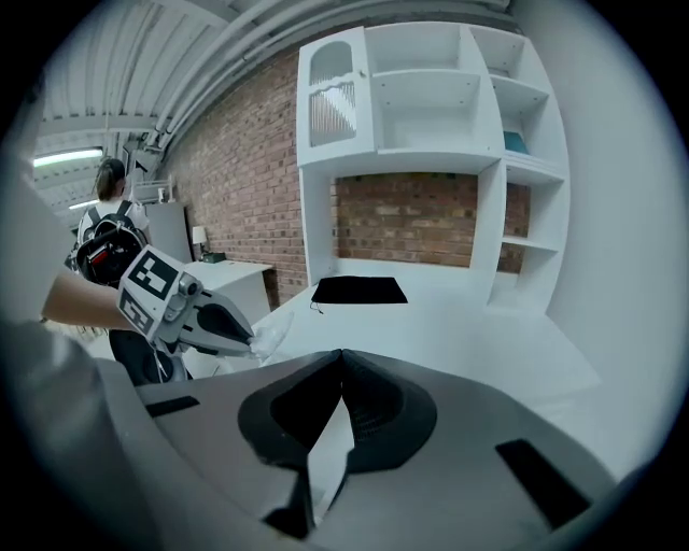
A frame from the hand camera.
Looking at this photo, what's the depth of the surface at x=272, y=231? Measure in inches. ~44 inches
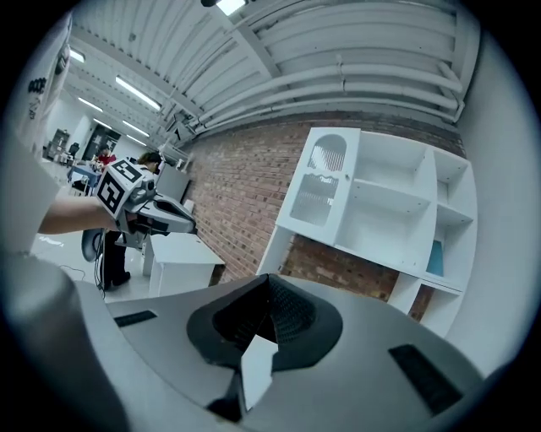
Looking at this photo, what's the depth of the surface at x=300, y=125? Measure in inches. ~47 inches
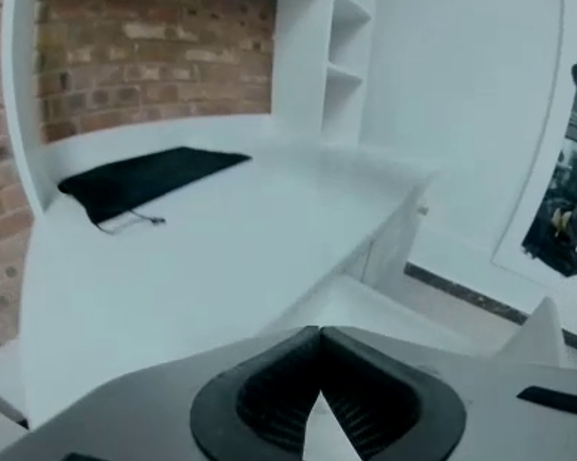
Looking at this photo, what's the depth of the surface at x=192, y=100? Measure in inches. ~25 inches
